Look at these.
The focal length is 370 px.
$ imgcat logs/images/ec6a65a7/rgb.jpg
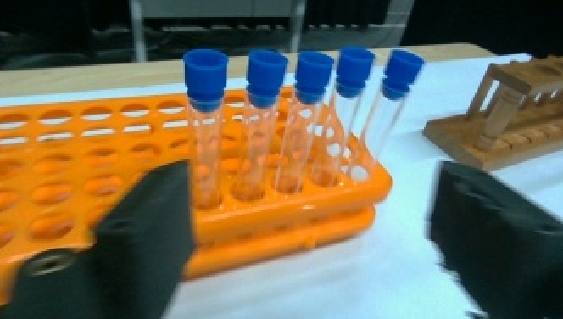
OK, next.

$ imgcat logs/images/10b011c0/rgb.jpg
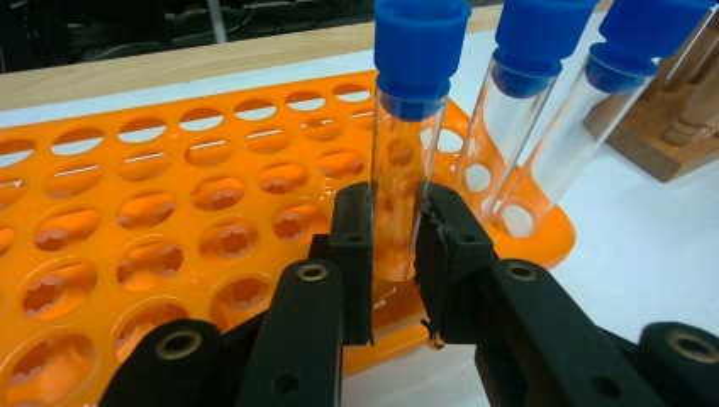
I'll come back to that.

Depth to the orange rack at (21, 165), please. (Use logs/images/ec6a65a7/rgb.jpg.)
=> 18.6 centimetres
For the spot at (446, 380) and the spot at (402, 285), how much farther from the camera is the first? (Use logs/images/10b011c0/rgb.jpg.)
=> 4.0 centimetres
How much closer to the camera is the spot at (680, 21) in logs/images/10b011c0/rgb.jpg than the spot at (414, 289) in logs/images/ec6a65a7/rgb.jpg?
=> 14.7 centimetres
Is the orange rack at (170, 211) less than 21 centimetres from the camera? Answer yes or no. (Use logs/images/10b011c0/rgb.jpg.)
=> Yes
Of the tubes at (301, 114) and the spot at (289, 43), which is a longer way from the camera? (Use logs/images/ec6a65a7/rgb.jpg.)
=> The spot at (289, 43)
